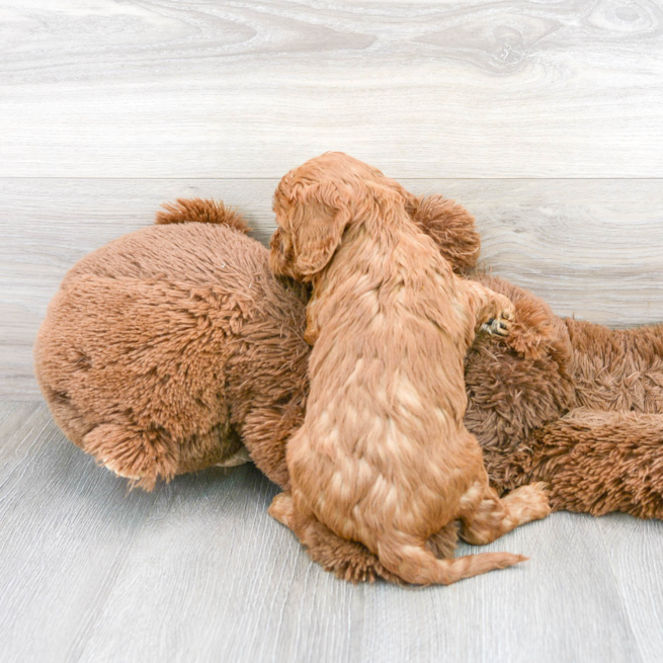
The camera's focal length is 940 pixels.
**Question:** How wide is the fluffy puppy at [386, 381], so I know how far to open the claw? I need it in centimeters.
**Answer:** roughly 15.3 centimeters

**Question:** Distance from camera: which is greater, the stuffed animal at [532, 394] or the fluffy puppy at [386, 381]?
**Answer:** the stuffed animal

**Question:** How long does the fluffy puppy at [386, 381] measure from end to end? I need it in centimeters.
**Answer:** roughly 32.3 centimeters

